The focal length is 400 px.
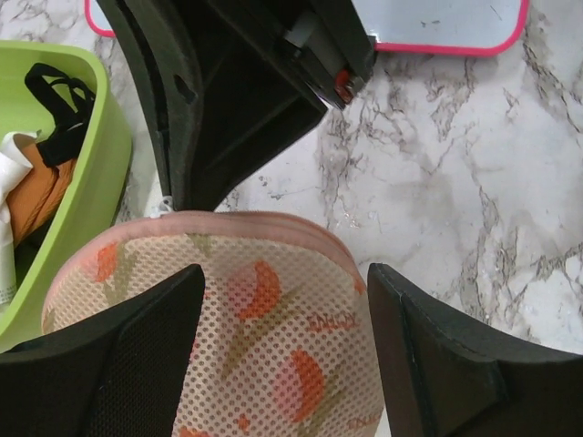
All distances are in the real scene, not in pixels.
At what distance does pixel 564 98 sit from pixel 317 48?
299 millimetres

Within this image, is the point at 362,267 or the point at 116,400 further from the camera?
the point at 362,267

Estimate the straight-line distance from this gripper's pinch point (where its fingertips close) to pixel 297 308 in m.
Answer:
0.021

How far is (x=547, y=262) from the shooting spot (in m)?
0.279

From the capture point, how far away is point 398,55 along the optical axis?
0.368 meters

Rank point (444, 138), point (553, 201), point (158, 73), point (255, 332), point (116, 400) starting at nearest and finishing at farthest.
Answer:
point (116, 400)
point (158, 73)
point (255, 332)
point (553, 201)
point (444, 138)

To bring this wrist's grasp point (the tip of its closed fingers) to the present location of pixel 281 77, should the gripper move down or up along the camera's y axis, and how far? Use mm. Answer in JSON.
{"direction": "up", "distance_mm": 68}

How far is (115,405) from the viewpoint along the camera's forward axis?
0.079m

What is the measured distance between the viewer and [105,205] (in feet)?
1.130

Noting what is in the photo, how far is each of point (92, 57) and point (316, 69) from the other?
291 millimetres

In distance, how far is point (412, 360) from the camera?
9.1 centimetres

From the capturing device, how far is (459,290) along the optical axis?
286 mm

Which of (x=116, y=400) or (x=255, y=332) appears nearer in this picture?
(x=116, y=400)

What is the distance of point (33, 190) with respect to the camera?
0.303 meters

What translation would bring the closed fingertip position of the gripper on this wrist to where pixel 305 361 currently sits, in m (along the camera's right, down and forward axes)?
(0.008, 0.038, 0.012)

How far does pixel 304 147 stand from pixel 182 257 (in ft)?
0.718

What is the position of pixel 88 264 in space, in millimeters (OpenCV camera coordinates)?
(-86, 20, 170)

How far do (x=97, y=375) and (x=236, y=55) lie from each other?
0.096 m

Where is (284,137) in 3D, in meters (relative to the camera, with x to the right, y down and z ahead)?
(-0.003, -0.033, 0.164)

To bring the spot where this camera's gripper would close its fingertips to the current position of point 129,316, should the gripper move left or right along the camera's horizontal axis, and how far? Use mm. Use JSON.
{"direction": "left", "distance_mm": 35}

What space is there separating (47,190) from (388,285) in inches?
11.16

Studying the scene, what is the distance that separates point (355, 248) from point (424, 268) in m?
0.054

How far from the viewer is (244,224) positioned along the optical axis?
158 millimetres

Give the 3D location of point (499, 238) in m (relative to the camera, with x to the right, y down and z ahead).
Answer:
(0.157, 0.015, 0.292)

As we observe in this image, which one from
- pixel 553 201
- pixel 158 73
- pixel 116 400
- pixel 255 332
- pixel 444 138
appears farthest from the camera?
pixel 444 138

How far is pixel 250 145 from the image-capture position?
0.541 ft

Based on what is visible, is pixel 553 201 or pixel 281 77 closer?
pixel 281 77
